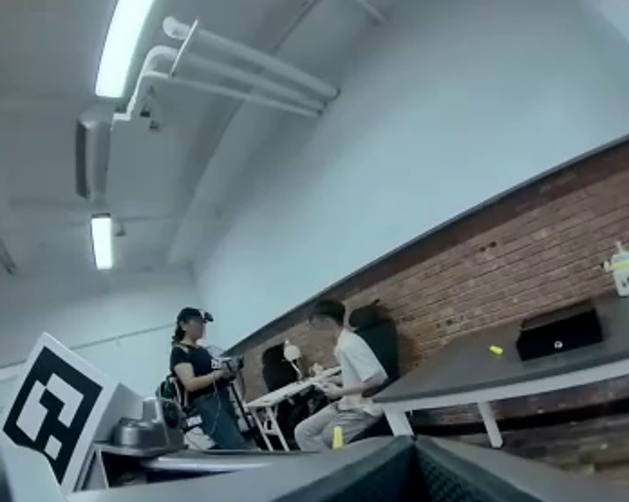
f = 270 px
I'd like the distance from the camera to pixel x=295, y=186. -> The depth is 246.6 centimeters.
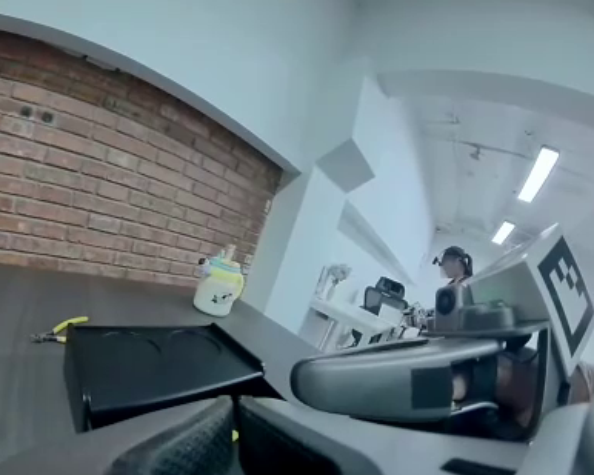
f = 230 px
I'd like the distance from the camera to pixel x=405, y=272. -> The depth is 398.8 centimeters.
